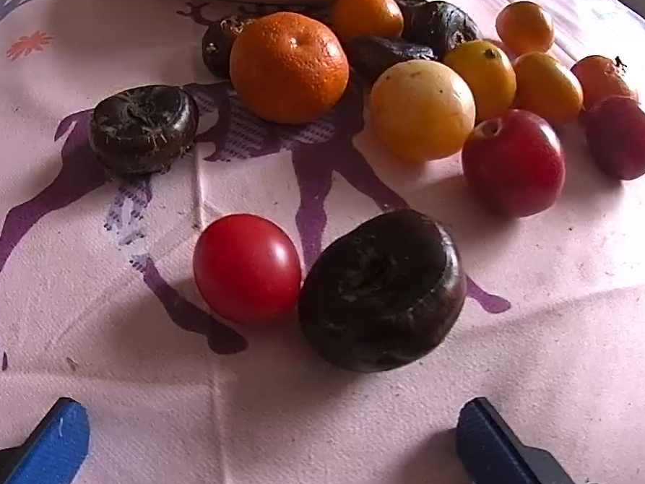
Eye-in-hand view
how wide the small red tomato at pixel column 247, row 266 is? In centimetres, please.
2.8 centimeters
Jaw opening for the dark purple fruit at pixel column 383, row 295? In centimetres, please.
4.3 centimeters
Between the red apple at pixel column 512, row 158 and the dark purple fruit at pixel column 383, row 295, which is further from where the shot was taken?
the red apple
Depth of the small red tomato at pixel column 247, row 266 from the viewer? In centimetres, please.
11.1 centimeters
